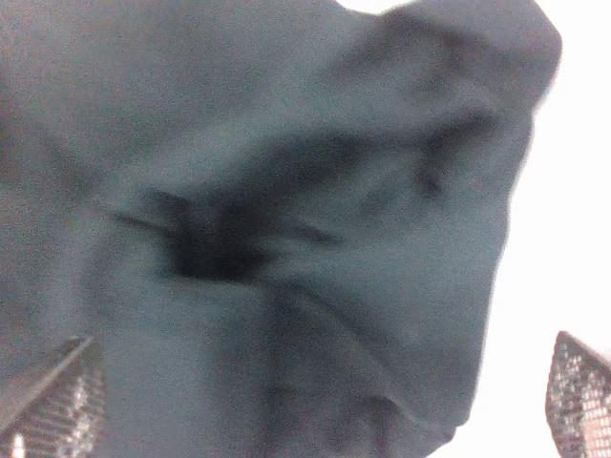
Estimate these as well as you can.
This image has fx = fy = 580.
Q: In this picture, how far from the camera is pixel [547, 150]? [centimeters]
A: 28 cm.
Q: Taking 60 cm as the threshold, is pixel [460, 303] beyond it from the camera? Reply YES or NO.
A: NO.
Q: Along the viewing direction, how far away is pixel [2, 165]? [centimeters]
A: 26 cm.
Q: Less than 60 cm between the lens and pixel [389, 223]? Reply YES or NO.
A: YES.
